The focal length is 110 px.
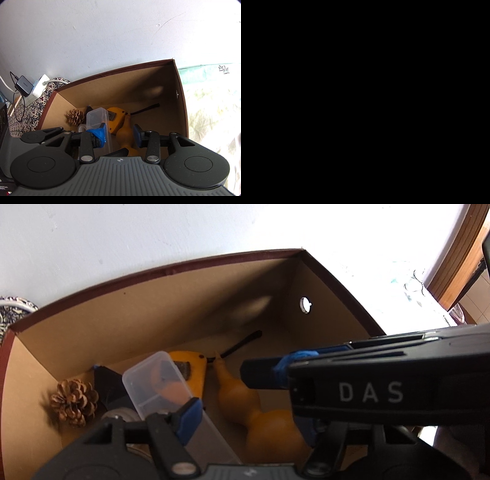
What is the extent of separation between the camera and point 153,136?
0.084m

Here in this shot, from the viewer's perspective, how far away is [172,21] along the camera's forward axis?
15.7cm

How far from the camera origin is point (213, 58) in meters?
0.185

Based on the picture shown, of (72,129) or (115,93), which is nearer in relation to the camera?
(115,93)

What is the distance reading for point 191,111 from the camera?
20.8 cm

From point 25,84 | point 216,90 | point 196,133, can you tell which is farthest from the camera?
point 25,84

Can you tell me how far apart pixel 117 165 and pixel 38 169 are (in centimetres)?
4.4

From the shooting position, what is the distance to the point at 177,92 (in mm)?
173

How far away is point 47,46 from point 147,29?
0.894 feet

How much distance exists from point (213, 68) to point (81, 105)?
383 millimetres

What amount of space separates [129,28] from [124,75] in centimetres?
9.7

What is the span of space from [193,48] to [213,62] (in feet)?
0.235

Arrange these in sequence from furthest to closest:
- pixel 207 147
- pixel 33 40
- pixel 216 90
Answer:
pixel 33 40
pixel 216 90
pixel 207 147

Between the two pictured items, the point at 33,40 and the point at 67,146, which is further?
the point at 33,40

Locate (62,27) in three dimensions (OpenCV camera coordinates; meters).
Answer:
(-0.138, -0.167, 0.201)

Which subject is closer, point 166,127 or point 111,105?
point 166,127

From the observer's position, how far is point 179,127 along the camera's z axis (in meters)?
0.195

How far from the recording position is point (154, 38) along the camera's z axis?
0.196 metres

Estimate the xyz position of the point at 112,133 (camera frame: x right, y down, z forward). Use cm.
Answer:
(-1.8, 7.7, 24.1)

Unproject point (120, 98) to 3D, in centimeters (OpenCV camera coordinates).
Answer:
(0.0, -0.2, 28.0)

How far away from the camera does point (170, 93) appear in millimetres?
232

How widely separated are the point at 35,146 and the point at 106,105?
0.227m

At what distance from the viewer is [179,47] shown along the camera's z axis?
19.8cm
